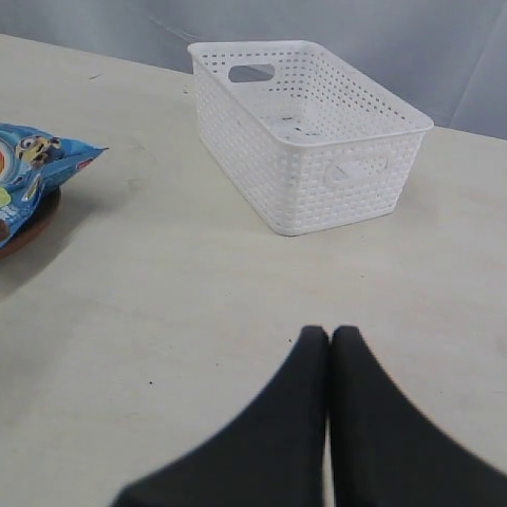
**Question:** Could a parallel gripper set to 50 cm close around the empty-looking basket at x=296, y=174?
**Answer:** yes

